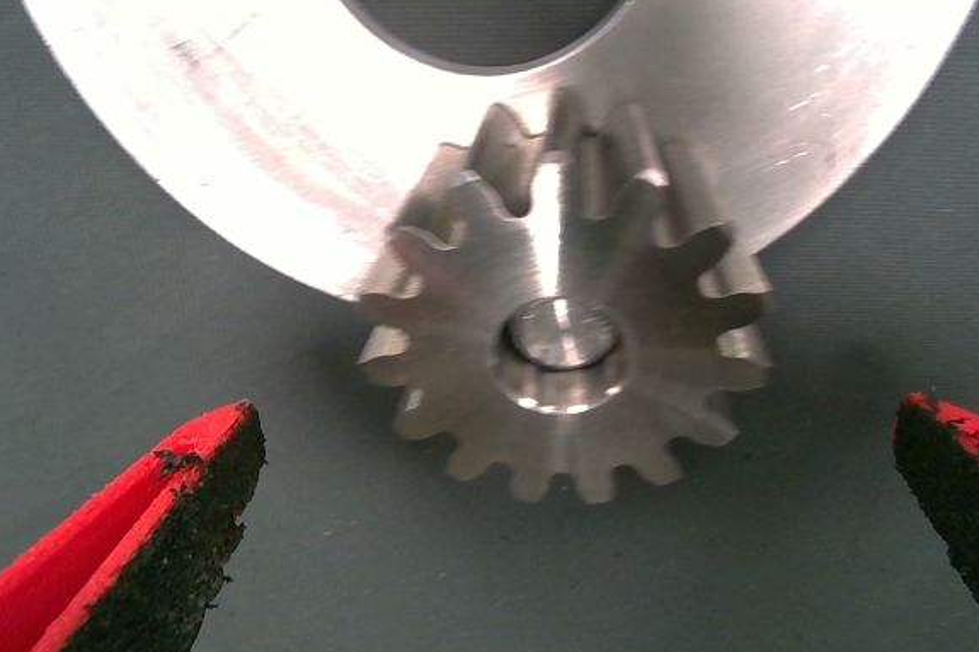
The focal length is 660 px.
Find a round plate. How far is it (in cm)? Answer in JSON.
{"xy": [799, 0], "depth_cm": 8.8}
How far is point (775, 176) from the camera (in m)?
0.10
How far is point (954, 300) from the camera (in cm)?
11.5
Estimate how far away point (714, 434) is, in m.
0.09
